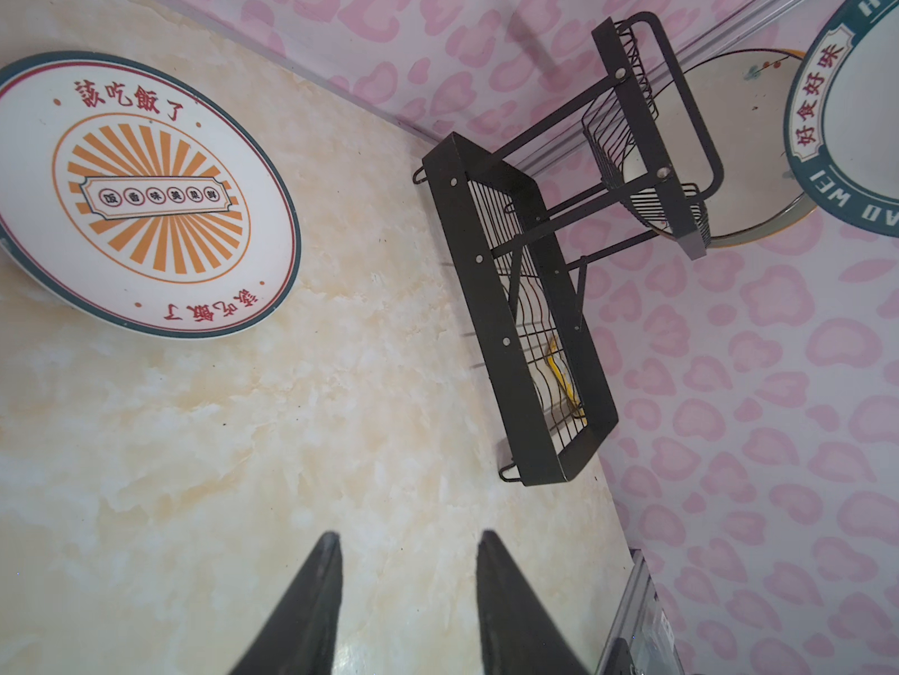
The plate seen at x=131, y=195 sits 27 centimeters from the gripper's fingertips.
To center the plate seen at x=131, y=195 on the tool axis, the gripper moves 17 centimeters to the left and 6 centimeters up.
